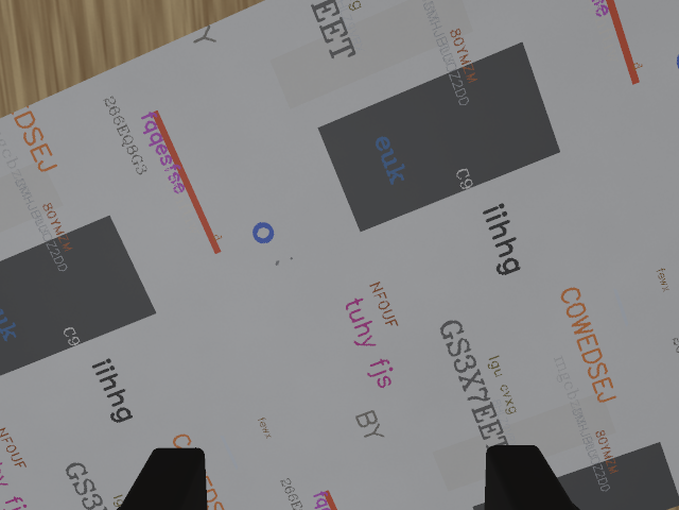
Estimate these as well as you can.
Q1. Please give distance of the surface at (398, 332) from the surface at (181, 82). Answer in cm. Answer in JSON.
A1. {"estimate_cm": 10.7}

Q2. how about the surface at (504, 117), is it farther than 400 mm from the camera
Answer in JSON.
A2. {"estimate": false}

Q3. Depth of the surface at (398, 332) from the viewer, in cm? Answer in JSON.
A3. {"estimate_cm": 22.8}

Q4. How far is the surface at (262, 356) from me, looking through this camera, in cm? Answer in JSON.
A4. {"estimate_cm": 23.1}

